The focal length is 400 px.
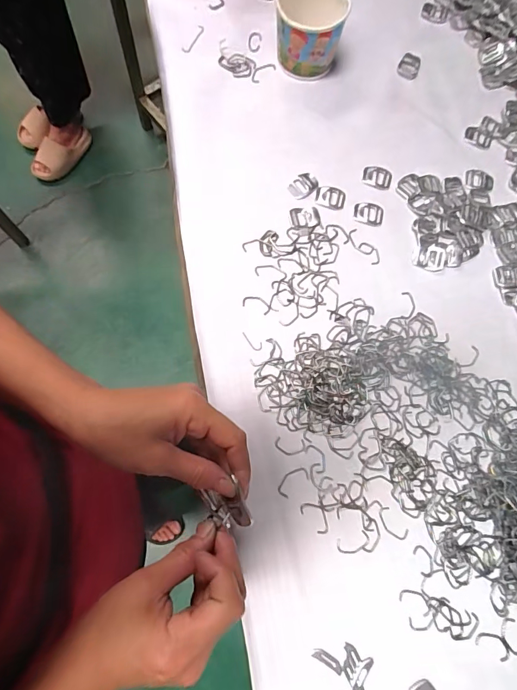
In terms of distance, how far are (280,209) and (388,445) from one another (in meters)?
0.320

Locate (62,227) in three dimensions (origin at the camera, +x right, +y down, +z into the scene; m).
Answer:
(-0.656, -0.389, 1.376)

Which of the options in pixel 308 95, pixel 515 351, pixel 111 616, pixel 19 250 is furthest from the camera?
pixel 19 250

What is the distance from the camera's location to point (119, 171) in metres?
1.454

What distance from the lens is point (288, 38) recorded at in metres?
0.543

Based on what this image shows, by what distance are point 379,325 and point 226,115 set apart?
0.353 meters

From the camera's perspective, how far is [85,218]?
139.0 cm

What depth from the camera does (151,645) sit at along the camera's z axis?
208 millimetres

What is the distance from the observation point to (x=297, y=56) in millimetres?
557

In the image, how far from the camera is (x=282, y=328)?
47.7cm

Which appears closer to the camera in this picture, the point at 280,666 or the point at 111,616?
the point at 111,616

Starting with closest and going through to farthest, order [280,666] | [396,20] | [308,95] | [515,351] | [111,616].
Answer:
[111,616] < [280,666] < [515,351] < [308,95] < [396,20]

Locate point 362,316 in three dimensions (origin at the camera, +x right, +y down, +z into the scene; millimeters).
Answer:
(127, -33, 484)

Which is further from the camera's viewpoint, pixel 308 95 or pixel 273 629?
pixel 308 95

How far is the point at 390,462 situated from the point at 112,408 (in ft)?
1.034

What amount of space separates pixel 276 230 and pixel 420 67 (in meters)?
0.360

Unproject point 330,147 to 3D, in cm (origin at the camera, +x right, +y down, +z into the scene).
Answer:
(9.8, -26.4, 54.9)

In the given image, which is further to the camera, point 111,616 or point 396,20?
point 396,20

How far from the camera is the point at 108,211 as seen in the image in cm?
140.4

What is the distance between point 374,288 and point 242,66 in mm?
373

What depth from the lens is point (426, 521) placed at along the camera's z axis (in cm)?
41.8

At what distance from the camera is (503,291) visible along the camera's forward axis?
50.3 cm

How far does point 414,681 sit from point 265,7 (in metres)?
0.880
